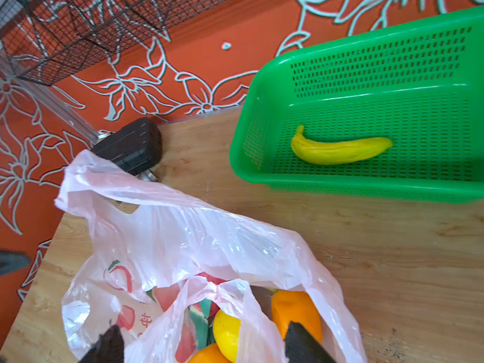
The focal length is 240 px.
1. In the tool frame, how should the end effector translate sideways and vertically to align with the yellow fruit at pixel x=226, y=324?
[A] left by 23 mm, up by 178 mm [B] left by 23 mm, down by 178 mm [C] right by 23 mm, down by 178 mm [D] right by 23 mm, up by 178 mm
[C]
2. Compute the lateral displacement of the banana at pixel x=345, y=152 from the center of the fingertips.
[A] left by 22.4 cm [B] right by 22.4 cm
[B]
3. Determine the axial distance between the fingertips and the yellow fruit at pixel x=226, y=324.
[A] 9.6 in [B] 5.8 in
[B]
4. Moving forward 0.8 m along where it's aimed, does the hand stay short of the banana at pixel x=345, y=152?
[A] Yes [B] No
[B]
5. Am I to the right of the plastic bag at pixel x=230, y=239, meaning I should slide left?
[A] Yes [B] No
[B]
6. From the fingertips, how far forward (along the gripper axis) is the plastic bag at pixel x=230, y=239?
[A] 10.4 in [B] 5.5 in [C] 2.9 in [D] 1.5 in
[B]
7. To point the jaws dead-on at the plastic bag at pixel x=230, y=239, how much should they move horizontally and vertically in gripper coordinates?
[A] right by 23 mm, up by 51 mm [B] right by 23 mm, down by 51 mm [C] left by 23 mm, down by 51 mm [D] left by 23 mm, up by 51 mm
[B]
